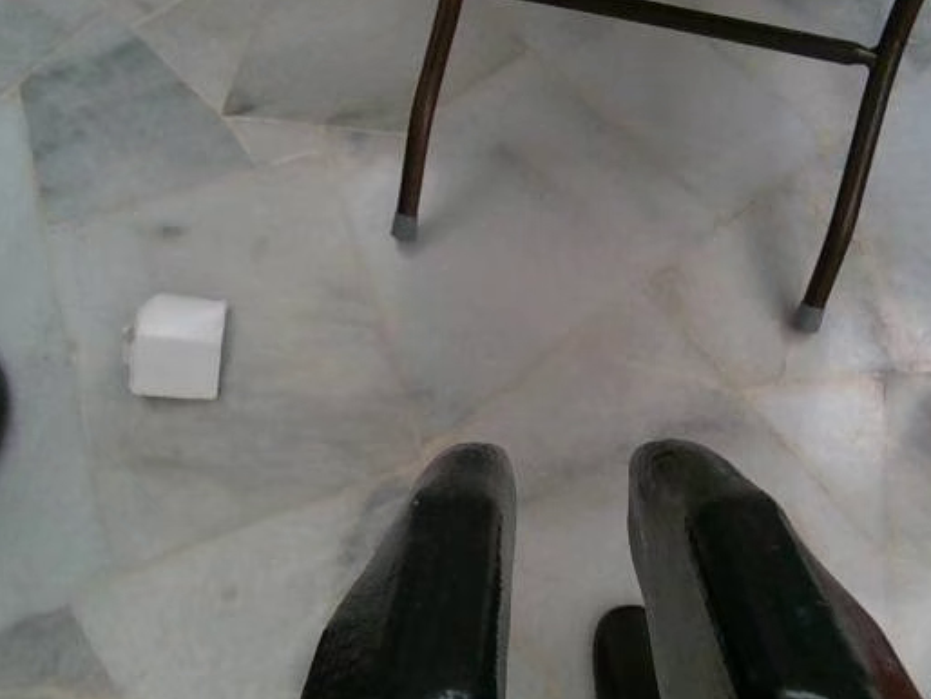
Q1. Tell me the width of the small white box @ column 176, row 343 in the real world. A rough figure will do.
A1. ~10cm

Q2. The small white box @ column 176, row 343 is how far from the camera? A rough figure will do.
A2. ~73cm

